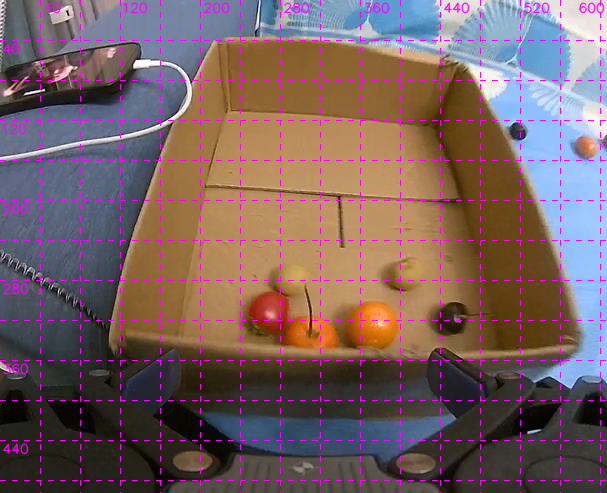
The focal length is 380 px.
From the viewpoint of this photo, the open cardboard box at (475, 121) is 35 centimeters away.
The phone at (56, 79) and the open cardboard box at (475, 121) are 40 centimeters apart.
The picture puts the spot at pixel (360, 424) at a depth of 28 centimeters.
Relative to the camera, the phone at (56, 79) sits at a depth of 24 centimeters.
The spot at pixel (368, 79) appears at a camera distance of 41 centimeters.
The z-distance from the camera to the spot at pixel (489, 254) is 32 centimeters.
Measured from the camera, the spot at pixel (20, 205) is 19 centimeters away.
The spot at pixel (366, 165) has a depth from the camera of 41 centimeters.
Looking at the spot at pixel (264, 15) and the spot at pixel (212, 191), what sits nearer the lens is the spot at pixel (212, 191).
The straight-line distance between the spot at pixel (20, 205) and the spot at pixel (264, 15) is 57 centimeters.
